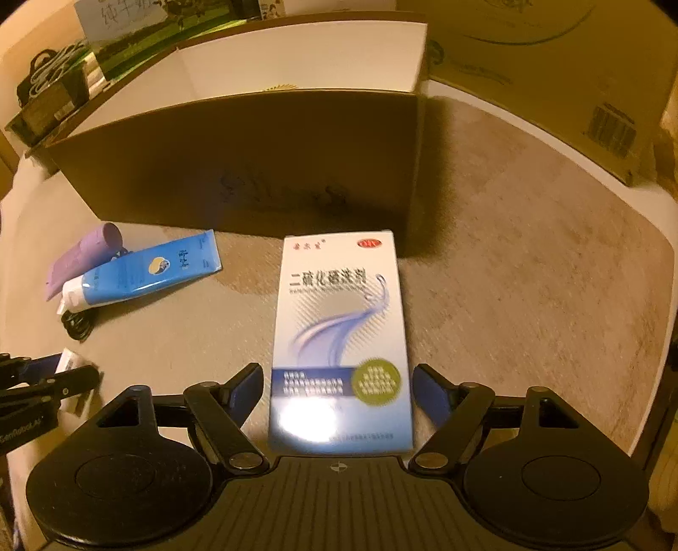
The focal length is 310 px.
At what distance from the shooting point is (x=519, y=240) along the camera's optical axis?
0.212m

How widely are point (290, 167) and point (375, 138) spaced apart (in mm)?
53

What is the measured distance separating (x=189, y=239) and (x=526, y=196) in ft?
0.953

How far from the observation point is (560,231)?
212 mm

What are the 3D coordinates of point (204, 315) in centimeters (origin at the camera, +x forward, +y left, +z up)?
(20.8, 9.3, -1.5)

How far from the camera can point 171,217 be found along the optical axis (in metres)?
0.242

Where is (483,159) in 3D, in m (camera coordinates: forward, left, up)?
(0.262, -0.139, 0.129)

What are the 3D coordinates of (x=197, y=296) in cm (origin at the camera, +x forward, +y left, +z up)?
(21.6, 10.3, -0.2)

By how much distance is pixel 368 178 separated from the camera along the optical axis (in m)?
0.160

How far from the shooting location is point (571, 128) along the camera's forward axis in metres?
0.253

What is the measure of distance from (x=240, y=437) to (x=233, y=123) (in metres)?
0.148

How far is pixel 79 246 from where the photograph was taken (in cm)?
19.8

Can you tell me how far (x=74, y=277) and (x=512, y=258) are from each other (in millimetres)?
354

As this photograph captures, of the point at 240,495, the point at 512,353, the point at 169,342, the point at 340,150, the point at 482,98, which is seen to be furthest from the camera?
the point at 482,98

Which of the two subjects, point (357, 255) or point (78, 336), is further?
point (78, 336)

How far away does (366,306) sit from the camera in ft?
0.438

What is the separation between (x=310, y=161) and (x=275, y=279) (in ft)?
0.291

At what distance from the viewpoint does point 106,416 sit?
6.3 centimetres

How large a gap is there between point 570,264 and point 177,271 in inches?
11.89

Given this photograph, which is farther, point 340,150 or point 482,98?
point 482,98

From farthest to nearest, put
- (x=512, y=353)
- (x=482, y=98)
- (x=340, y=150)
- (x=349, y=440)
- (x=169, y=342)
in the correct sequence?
(x=482, y=98) > (x=169, y=342) > (x=512, y=353) > (x=340, y=150) > (x=349, y=440)

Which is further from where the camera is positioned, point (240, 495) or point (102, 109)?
point (102, 109)

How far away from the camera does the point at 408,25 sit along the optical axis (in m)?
0.237
